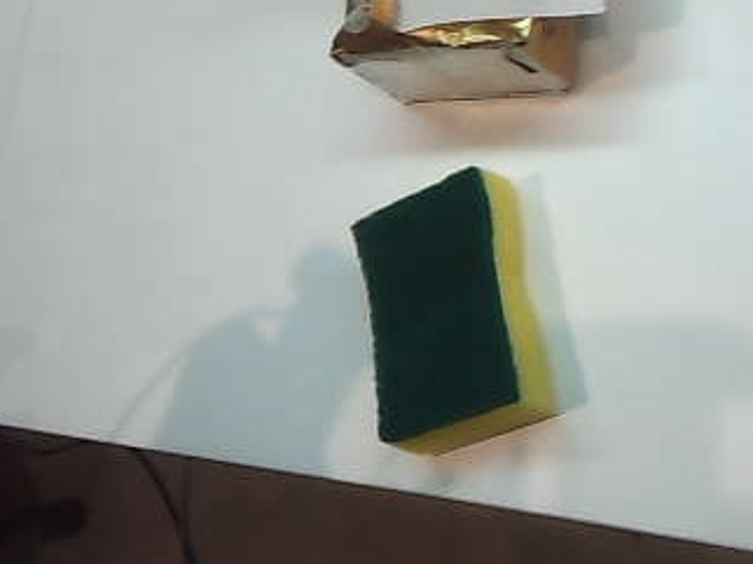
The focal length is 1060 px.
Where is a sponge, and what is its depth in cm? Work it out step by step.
Position in the image: (464, 310)
Endpoints: (444, 179), (478, 442)
Span in pixels = √((478 - 444)² + (442 - 179)²) = 265 px
True span ≈ 11.0 cm
Depth = focal length × true span / span in pixels = 1060 × 11.0 / 265 = 44.0 cm
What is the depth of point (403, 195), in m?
0.498
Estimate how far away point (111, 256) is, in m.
0.619
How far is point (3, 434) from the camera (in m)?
1.992
